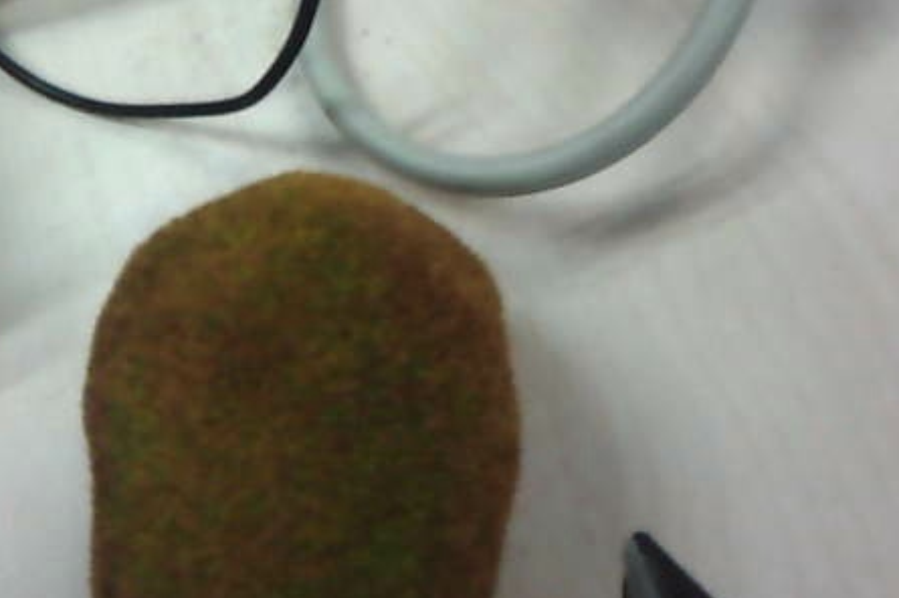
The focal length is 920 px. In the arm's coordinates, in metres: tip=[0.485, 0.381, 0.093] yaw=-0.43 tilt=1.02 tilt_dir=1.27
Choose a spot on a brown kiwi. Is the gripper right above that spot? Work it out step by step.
Brown kiwi: at (297, 425)
Where the gripper would land: (266, 545)
Offset right in the image ≈ 0.004 m
Offset up in the image ≈ 0.012 m
Image right, in the arm's axes = (cos(yaw), sin(yaw)) = (cos(-0.43), sin(-0.43)) = (0.909, -0.417)
Image up, in the arm's axes = (-sin(yaw), cos(yaw)) = (0.417, 0.909)
Move = offset right × image right + offset up × image up = 0.004 × (0.909, -0.417) + 0.012 × (0.417, 0.909) = (0.009, 0.009) m
Goal = tip + move = (0.485, 0.381) + (0.009, 0.009) = (0.494, 0.390) m
Distance to move = √(0.009² + 0.009²) = 0.013 m
Lined up (within 0.02 m)? 0.013 < 0.02, so yes
